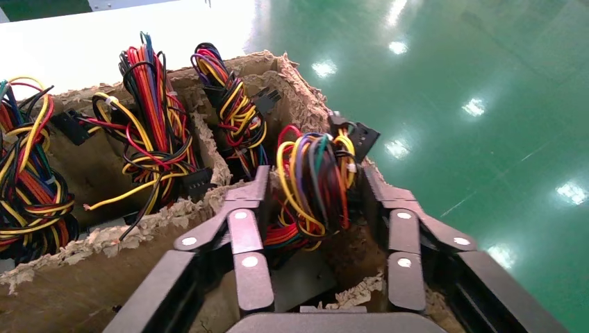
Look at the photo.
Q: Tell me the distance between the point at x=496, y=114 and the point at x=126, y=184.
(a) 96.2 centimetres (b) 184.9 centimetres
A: b
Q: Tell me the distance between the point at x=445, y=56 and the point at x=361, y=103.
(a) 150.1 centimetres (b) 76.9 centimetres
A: b
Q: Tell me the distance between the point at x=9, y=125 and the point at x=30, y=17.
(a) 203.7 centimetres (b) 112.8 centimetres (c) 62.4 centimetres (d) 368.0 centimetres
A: a
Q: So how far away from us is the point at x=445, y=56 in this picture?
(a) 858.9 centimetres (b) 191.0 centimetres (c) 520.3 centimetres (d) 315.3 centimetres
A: b
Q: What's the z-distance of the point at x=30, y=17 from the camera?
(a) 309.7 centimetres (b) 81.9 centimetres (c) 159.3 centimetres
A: c
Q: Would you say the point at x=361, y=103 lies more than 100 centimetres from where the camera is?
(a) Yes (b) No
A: a
